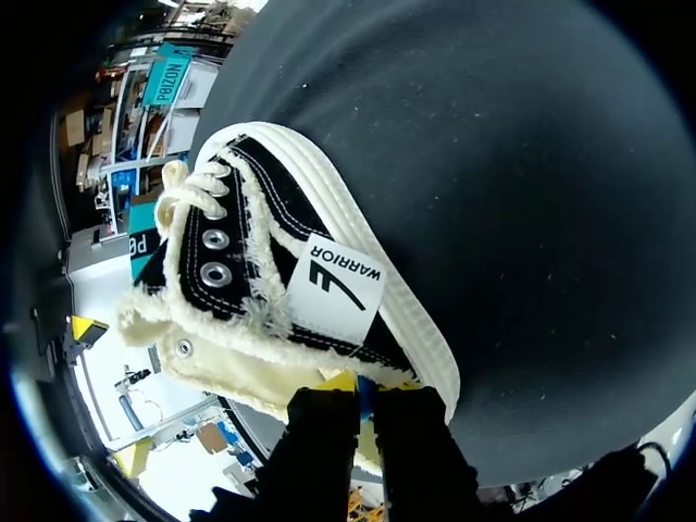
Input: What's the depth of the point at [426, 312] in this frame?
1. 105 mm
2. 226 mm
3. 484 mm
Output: 1
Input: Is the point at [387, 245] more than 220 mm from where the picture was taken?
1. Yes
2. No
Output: 2
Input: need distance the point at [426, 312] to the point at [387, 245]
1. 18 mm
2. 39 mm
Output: 2
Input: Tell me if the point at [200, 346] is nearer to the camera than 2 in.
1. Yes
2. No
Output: 2
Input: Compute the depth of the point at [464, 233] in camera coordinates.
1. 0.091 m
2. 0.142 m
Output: 1
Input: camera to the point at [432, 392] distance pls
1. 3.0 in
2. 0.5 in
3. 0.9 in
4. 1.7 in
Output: 1
